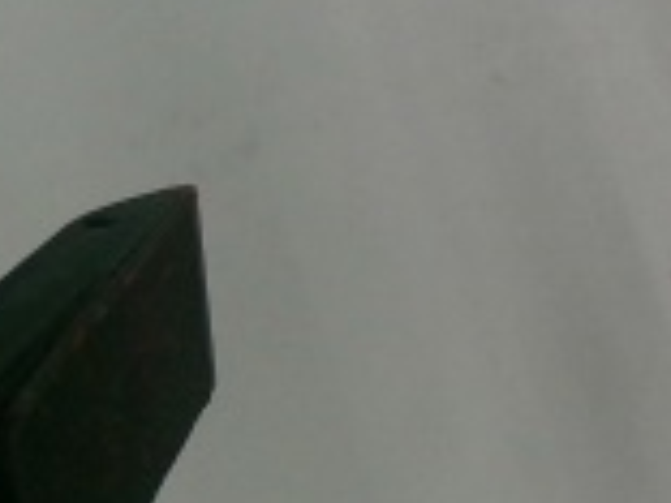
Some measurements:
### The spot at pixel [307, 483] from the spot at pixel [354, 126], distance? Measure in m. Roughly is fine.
about 0.08 meters

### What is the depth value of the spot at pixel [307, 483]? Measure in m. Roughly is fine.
about 0.22 meters

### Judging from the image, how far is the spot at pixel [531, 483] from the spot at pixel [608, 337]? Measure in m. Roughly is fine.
about 0.04 meters

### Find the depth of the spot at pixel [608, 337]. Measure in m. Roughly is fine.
about 0.20 meters

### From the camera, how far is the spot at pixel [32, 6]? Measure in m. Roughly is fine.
about 0.22 meters

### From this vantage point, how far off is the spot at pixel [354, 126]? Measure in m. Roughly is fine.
about 0.21 meters

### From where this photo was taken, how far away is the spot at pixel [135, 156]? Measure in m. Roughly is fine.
about 0.22 meters

